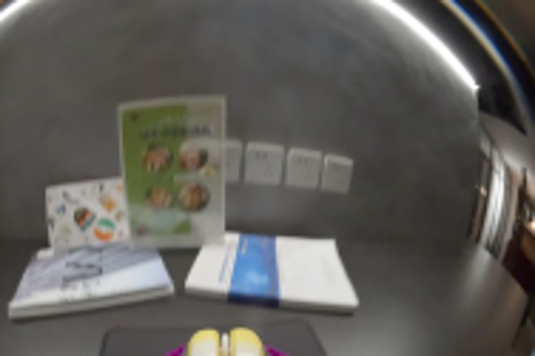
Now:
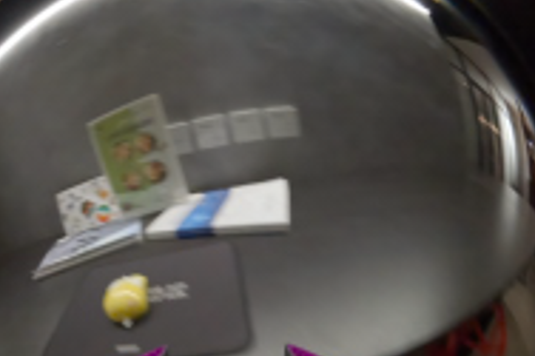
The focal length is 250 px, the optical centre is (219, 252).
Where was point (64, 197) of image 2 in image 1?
[56, 195]
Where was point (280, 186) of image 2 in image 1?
[331, 250]
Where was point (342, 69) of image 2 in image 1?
[400, 135]
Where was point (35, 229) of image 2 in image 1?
[7, 223]
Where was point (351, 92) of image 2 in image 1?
[401, 160]
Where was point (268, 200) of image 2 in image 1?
[326, 268]
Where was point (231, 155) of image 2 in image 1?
[277, 196]
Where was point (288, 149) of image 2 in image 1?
[333, 204]
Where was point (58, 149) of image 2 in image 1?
[61, 128]
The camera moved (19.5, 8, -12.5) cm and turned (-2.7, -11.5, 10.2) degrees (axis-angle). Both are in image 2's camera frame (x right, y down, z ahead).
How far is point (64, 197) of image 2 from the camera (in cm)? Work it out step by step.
Same point in image 1: (56, 195)
Lens distortion: too large to triangulate
Depth ≈ 67.8 cm
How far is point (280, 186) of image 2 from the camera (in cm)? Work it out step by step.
Same point in image 1: (331, 250)
Lens distortion: too large to triangulate
Depth ≈ 59.5 cm
